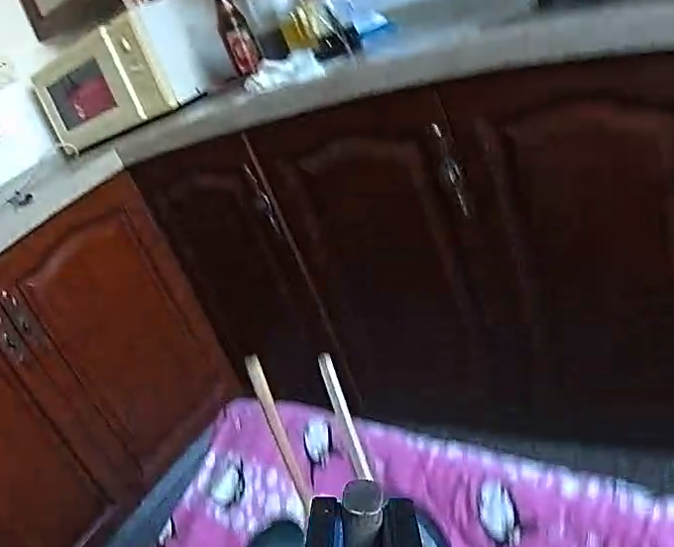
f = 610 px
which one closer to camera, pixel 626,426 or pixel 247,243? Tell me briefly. Of pixel 626,426 and pixel 247,243, the shallower in depth is pixel 626,426.
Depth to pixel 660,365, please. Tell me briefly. The camera is separated from pixel 660,365 by 90.1 cm.
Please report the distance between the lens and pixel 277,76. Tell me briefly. The z-distance from the camera to pixel 277,76 is 111.2 cm.
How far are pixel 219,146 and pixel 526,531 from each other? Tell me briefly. As the crow flies, pixel 219,146 to pixel 526,531 is 95.0 cm.
